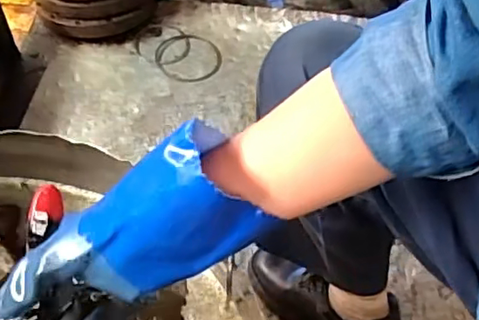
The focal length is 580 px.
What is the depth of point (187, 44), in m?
1.274
